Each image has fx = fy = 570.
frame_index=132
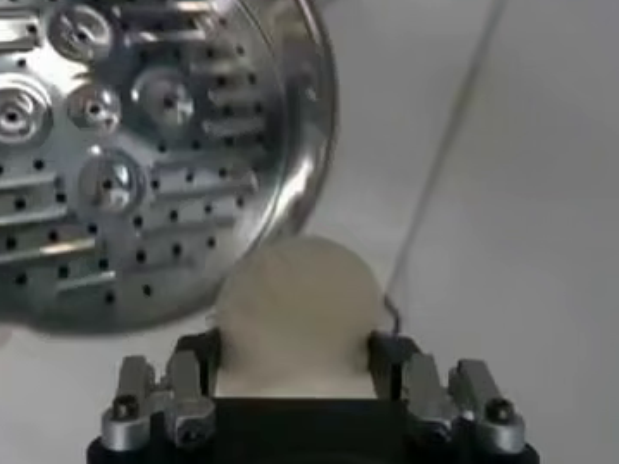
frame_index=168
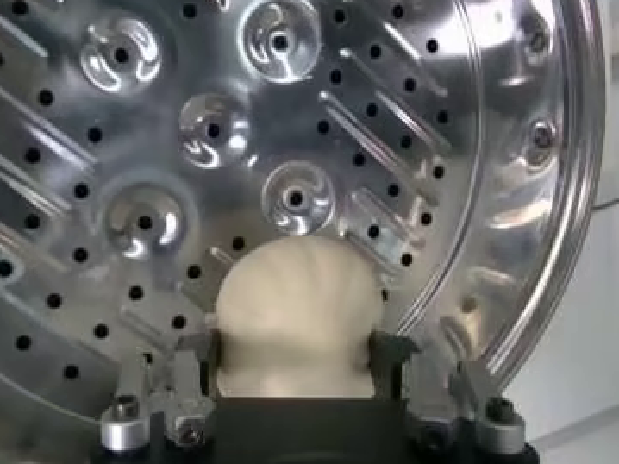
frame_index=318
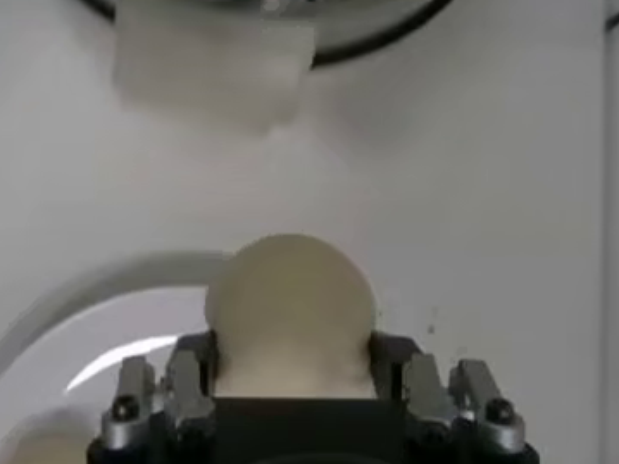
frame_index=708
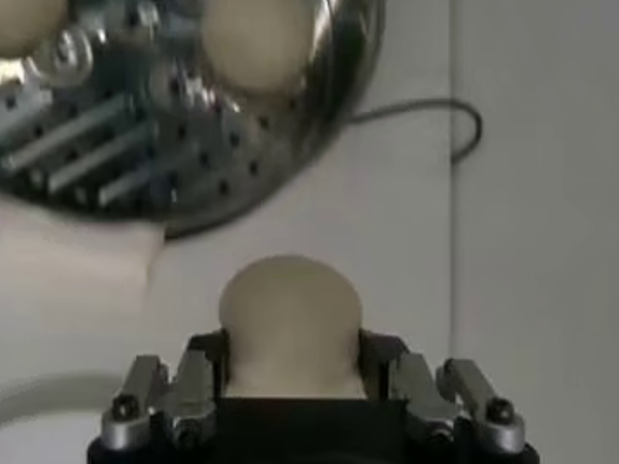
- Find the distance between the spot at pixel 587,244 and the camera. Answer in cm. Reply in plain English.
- It's roughly 62.7 cm from the lens.
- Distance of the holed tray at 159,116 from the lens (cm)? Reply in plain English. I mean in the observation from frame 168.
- 24.8 cm from the camera.
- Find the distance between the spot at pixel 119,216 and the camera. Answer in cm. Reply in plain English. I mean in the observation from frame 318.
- Estimated at 41.0 cm.
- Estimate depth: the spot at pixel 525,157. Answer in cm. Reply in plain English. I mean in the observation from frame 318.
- 48.0 cm, roughly.
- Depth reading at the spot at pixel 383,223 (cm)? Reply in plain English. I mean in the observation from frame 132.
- It's roughly 62.6 cm from the lens.
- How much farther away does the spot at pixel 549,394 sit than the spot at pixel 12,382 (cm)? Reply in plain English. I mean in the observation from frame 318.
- It's 10.6 cm deeper.
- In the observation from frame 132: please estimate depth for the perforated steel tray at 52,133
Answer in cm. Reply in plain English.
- It's about 35.6 cm away.
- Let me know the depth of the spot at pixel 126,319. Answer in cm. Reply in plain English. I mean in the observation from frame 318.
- I'd say 38.4 cm.
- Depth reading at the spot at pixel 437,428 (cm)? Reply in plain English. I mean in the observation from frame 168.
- Around 15.3 cm.
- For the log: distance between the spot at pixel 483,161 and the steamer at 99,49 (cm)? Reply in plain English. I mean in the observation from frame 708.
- Straight line: 40.3 cm.
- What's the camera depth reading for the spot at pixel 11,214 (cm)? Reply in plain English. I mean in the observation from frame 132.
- Roughly 34.0 cm.
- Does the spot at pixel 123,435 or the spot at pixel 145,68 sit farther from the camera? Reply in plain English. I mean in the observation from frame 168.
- The spot at pixel 145,68 is farther.
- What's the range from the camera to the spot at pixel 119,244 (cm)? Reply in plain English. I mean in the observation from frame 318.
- Estimated at 40.9 cm.
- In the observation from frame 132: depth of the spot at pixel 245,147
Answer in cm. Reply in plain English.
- Around 40.3 cm.
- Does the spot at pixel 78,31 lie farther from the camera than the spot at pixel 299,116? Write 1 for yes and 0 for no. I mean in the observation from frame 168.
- 0
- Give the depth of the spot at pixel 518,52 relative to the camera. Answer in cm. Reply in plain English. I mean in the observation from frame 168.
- 26.4 cm from the camera.
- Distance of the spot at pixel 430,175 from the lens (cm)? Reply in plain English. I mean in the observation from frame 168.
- Depth: 29.8 cm.
